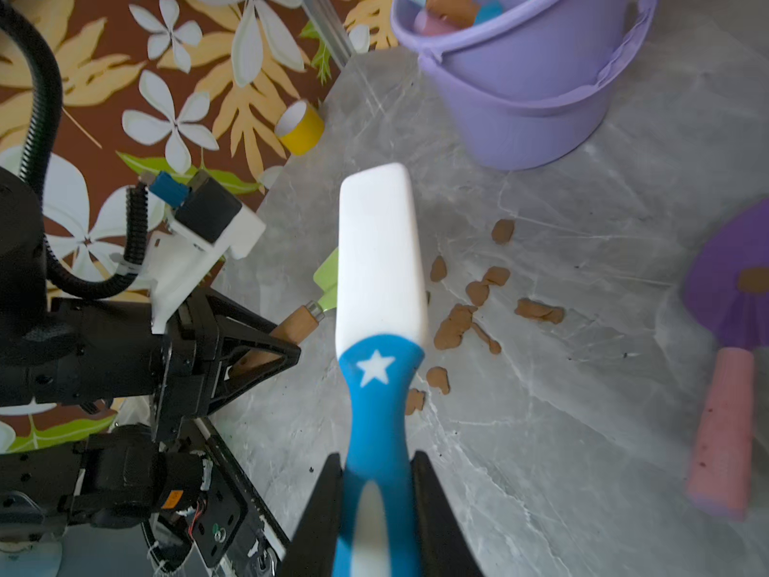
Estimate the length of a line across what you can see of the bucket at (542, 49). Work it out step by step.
Physical size ≈ 17.0 cm
Edges: (412, 49), (614, 49)
Apparent size = 614 - 412 = 202 px
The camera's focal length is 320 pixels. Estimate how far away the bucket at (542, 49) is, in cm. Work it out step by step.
Distance from the camera = focal length × physical size / apparent size = 320 × 17.0 / 202 = 26.9 cm
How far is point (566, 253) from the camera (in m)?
0.318
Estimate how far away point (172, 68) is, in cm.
53.8
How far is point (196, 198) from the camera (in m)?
0.187
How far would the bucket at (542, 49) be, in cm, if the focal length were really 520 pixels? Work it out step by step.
Distance from the camera = focal length × physical size / apparent size = 520 × 17.0 / 202 = 43.8 cm
